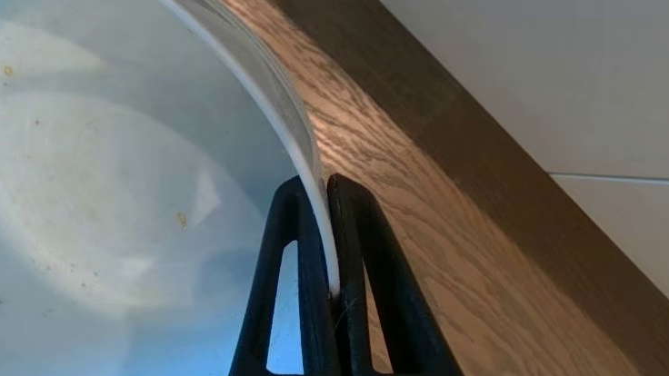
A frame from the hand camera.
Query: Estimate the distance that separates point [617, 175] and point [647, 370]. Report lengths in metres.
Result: 0.398 metres
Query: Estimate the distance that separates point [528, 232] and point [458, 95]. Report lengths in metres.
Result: 0.184 metres
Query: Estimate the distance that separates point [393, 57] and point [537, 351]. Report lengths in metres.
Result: 0.394 metres
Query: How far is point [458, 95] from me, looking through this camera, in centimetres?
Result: 68.6 centimetres
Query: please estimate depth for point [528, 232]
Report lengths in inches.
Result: 28.3 inches
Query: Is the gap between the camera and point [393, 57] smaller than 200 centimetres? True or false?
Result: true
